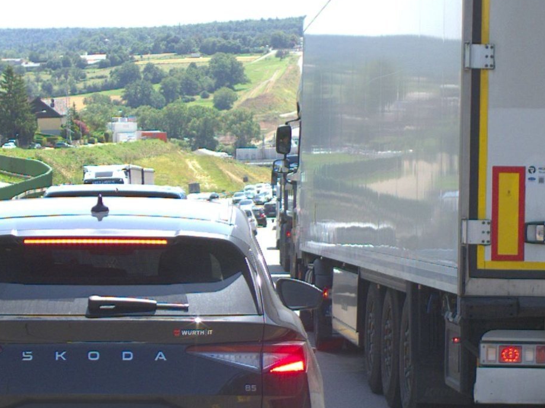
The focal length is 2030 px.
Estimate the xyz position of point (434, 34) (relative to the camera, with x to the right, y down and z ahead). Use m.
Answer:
(1.15, -1.20, 14.53)

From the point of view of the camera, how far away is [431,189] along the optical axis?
564 inches

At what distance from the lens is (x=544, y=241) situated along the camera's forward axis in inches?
462

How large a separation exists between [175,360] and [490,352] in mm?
4886

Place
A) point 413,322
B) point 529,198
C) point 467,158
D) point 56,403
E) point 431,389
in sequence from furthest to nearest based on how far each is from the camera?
point 413,322
point 431,389
point 467,158
point 529,198
point 56,403

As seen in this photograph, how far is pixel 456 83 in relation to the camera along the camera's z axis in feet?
43.2

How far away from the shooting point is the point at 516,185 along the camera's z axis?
1172cm

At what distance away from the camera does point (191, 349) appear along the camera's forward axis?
7.28 metres

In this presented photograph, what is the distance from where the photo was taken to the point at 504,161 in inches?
449

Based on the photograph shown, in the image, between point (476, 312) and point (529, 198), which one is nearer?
point (529, 198)

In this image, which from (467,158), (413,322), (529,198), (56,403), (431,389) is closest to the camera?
(56,403)

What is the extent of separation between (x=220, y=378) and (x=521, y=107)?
5.02 m

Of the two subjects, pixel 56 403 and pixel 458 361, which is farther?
pixel 458 361

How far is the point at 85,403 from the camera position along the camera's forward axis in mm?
7223

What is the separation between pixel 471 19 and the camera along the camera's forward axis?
40.3 ft

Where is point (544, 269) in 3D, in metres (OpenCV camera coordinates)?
(1.56, 0.37, 11.73)

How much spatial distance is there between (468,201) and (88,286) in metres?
5.64

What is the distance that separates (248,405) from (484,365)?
5191mm

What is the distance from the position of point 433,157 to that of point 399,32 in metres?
2.53

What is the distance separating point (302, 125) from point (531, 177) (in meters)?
16.1

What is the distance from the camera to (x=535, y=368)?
39.0 ft

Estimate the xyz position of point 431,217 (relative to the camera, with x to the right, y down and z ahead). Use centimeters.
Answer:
(112, 10, 1446)

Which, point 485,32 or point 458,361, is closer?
point 485,32
